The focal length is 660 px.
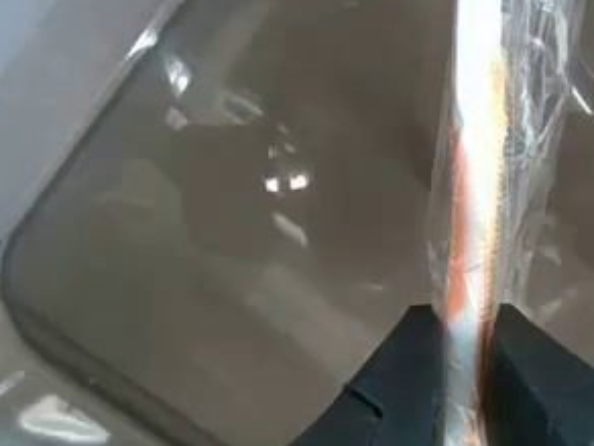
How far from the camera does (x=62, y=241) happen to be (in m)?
0.15

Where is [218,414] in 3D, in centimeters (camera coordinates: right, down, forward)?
(-1.7, 4.4, 15.8)

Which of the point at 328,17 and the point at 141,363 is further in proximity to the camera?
the point at 141,363

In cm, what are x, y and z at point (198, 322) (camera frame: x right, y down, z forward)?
(-2.1, 2.2, 15.3)

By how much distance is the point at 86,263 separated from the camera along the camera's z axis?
6.01 inches

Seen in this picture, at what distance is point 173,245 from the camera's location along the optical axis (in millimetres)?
149

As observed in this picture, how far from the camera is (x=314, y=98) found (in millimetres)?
137

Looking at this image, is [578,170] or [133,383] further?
[133,383]

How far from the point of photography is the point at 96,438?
0.16m

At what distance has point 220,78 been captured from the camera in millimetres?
139

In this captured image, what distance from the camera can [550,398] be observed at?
0.225 ft

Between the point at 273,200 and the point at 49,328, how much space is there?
0.192ft

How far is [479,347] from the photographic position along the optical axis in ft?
0.30

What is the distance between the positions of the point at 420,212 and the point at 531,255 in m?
0.03

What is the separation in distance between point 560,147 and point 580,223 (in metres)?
0.02

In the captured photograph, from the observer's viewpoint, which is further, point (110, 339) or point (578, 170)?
point (110, 339)

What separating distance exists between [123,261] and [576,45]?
106 millimetres

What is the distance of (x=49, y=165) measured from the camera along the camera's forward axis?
0.15 meters

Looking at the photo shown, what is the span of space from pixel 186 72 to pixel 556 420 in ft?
0.34

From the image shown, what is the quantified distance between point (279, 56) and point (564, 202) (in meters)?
0.07

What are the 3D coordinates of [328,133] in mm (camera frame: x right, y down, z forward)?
(7, -19, 139)
